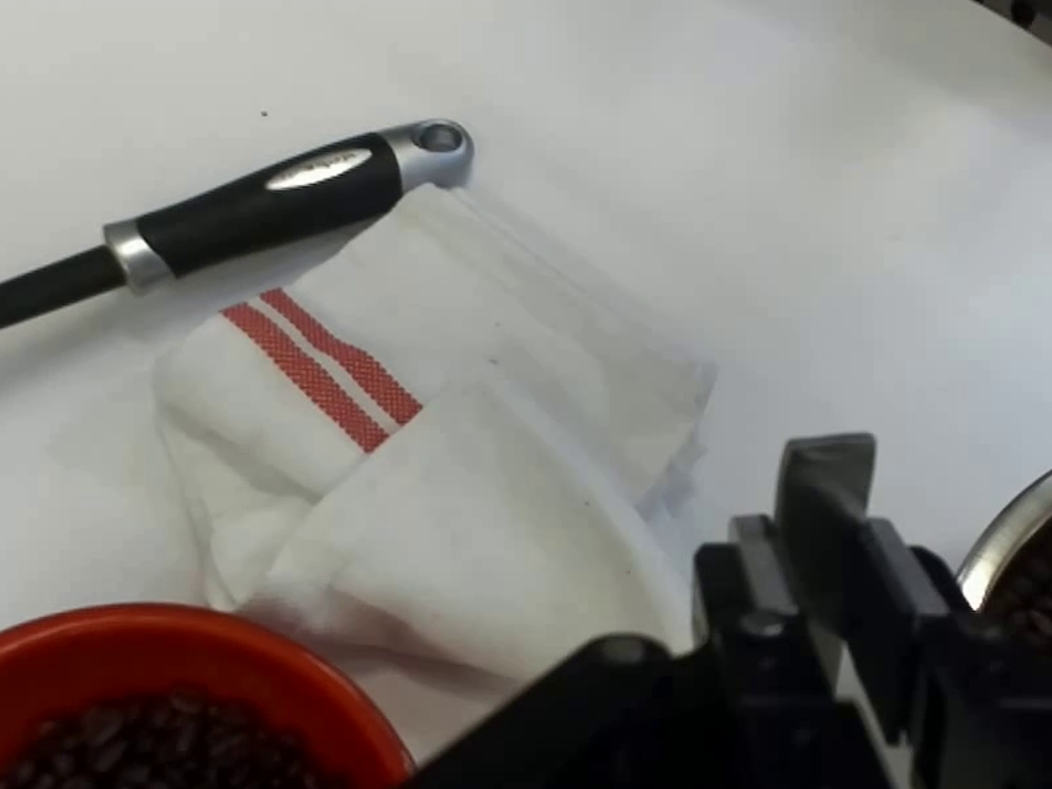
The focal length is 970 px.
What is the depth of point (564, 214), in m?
0.373
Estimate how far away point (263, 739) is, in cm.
27.1
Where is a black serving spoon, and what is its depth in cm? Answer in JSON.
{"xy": [333, 187], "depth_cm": 32.9}
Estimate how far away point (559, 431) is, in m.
0.287
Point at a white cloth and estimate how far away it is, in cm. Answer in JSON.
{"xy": [427, 420], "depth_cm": 28.6}
